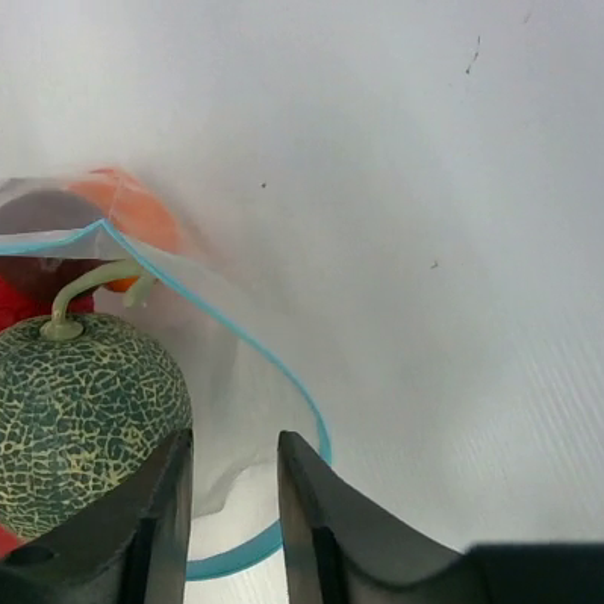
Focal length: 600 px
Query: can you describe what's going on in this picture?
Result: a dark two-fingered gripper is reaching in from the bottom over a whitish surface. on the left there's a clear bag with a blue edge, holding a green netted melon with a curved stem and some red, orange and dark round things. the right side is mostly empty apart from a few small dark marks.
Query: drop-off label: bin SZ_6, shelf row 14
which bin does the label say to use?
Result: the label says bin SZ_6.
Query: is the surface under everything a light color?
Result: yes, it's a whitish surface.
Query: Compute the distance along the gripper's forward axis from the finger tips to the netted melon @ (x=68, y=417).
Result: 6.2 centimeters
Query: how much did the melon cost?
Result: i can't tell its price from the photo.
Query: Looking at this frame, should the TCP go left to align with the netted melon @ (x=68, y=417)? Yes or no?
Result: Yes
